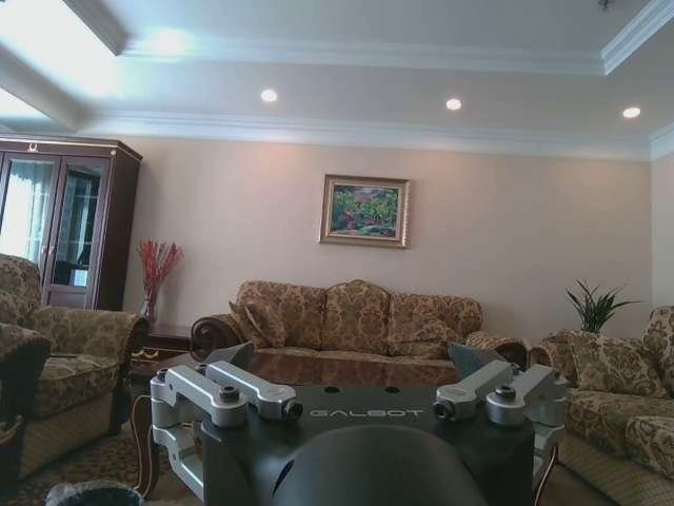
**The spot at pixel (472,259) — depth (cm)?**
Around 350.7 centimetres.

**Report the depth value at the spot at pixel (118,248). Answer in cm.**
Around 346.2 centimetres.

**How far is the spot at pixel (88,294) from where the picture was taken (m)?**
Around 3.223 metres.

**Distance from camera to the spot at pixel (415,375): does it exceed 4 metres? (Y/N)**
N.

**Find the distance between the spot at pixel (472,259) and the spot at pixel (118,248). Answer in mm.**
Around 3002 millimetres.

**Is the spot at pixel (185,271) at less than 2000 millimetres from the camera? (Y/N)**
N.

